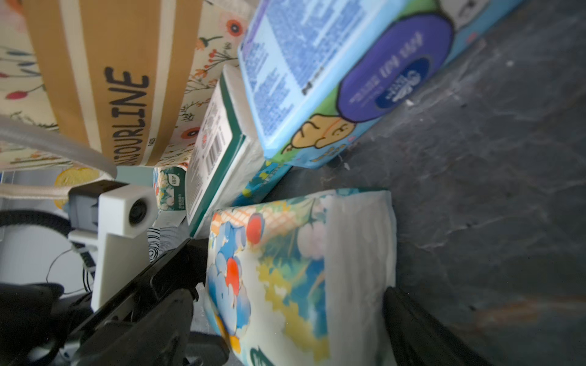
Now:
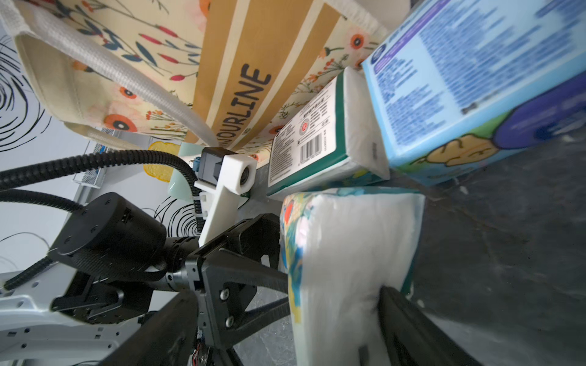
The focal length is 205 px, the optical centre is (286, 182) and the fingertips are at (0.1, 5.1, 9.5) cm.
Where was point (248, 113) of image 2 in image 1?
[141, 122]
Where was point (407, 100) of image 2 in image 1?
[265, 86]
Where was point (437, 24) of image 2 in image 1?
[276, 2]
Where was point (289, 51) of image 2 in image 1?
[157, 46]
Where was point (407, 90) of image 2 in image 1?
[264, 76]
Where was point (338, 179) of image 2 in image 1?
[254, 175]
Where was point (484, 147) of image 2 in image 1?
[340, 124]
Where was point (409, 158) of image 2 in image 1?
[278, 148]
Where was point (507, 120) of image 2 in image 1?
[341, 96]
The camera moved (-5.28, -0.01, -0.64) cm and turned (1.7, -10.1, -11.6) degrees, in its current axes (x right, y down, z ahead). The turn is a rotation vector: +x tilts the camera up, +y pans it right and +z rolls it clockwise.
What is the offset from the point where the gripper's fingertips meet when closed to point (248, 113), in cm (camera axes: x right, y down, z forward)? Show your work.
Same point in image 1: (141, 122)
Lens distortion: small
Corrected for the turn = (141, 122) rotated by (-1.7, 10.1, 11.6) degrees = (203, 112)
Shift in x = 203 - 248 = -45 px
Pixels from centre = 203 - 286 = -83 px
Depth = (focal length * move right - pixels from centre * move ahead) / shift = (205 * (-5.28) - (-83) * (-0.64)) / (-45) = (-1082.4 - 53.12) / (-45) = -1135.52 / (-45) = 25.2 cm
Right of the camera: about -4.7 cm
Down from the camera: about -7.9 cm
From the fingertips = (right, down, depth) - fingertips = (-4.7, -7.9, 25.2) - (0.1, 5.1, 9.5) = (-4.8, -13.0, 15.7) cm
Between the fingers? no
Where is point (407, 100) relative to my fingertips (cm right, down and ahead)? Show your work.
Same point in image 1: (265, 86)
Lens distortion: small
Corrected for the turn = (265, 86) rotated by (-1.7, 10.1, 11.6) degrees = (320, 94)
Shift in x = 320 - 407 = -87 px
Pixels from centre = 320 - 286 = 34 px
Depth = (focal length * move right - pixels from centre * move ahead) / shift = (205 * (-5.28) - 34 * (-0.64)) / (-87) = (-1082.4 - (-21.76)) / (-87) = -1060.64 / (-87) = 12.2 cm
Right of the camera: about 7.2 cm
Down from the camera: about -4.6 cm
From the fingertips = (right, down, depth) - fingertips = (7.2, -4.6, 12.2) - (0.1, 5.1, 9.5) = (7.1, -9.7, 2.7) cm
Between the fingers? no
